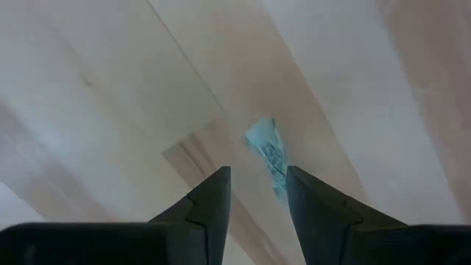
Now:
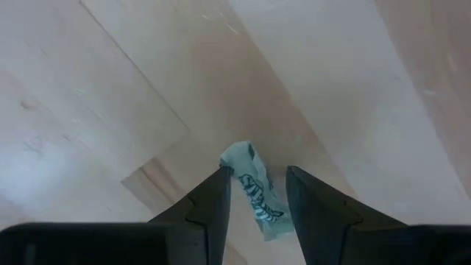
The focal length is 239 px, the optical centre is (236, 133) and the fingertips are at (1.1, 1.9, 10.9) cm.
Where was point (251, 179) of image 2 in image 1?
[272, 148]
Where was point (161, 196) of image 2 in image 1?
[195, 168]
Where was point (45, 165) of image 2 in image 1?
[95, 136]
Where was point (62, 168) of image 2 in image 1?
[107, 139]
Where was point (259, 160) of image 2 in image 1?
[278, 133]
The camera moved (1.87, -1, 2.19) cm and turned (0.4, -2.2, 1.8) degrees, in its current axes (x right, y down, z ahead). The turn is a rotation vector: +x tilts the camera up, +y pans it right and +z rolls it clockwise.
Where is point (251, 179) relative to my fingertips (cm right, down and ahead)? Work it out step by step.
In image 1: (272, 148)
Lens distortion: small
Without the rotation = (272, 148) rotated by (-0.4, 2.2, -1.8) degrees = (282, 148)
Shift in x = 282 - 251 = 31 px
Pixels from centre = 282 - 236 = 46 px
Depth = (focal length * move right - pixels from centre * move ahead) / shift = (239 * 1.87 - 46 * 2.19) / 31 = (446.93 - 100.74) / 31 = 346.19 / 31 = 11.2 cm
Right of the camera = (x - centre x) * depth / focal length = (251 - 236) * 11.2 / 239 = 0.7 cm
Down from the camera = (y - centre y) * depth / focal length = (179 - 133) * 11.2 / 239 = 2.2 cm
From the fingertips = (right, down, depth) - fingertips = (0.7, 2.2, 11.2) - (1.1, 1.9, 10.9) = (-0.4, 0.3, 0.3) cm
Between the fingers? yes
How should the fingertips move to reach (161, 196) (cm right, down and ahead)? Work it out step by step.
In image 1: (195, 168)
Lens distortion: small
Without the rotation = (195, 168) rotated by (-0.4, 2.2, -1.8) degrees = (205, 171)
Shift in x = 205 - 161 = 44 px
Pixels from centre = 205 - 236 = -31 px
Depth = (focal length * move right - pixels from centre * move ahead) / shift = (239 * 1.87 - (-31) * 2.19) / 44 = (446.93 - (-67.89)) / 44 = 514.82 / 44 = 11.7 cm
Right of the camera = (x - centre x) * depth / focal length = (161 - 236) * 11.7 / 239 = -3.7 cm
Down from the camera = (y - centre y) * depth / focal length = (196 - 133) * 11.7 / 239 = 3.1 cm
From the fingertips = (right, down, depth) - fingertips = (-3.7, 3.1, 11.7) - (1.1, 1.9, 10.9) = (-4.8, 1.2, 0.8) cm
Between the fingers? maybe
